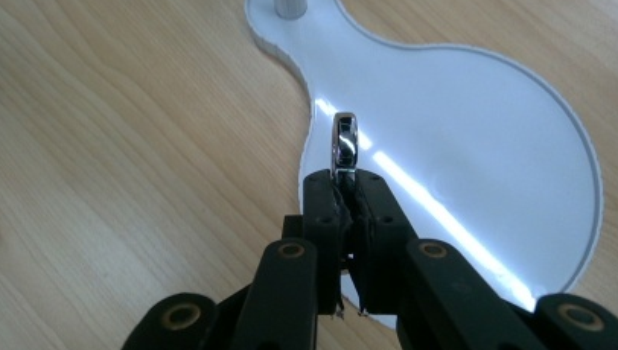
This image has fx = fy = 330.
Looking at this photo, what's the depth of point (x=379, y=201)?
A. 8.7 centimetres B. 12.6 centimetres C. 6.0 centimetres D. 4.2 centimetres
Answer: A.
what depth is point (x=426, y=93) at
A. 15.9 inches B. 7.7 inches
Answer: B.
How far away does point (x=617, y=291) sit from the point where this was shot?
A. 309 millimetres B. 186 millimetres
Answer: B.
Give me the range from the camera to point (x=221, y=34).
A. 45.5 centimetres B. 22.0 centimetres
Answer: B.
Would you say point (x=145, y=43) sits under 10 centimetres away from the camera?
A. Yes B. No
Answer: B.
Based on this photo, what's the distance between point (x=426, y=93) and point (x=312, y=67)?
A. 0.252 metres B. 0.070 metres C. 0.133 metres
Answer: B.
